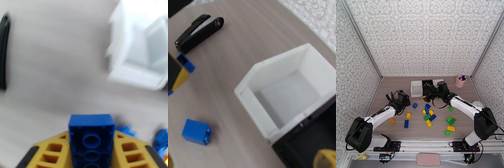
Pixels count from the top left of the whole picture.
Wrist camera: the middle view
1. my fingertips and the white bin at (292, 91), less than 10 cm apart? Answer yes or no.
No.
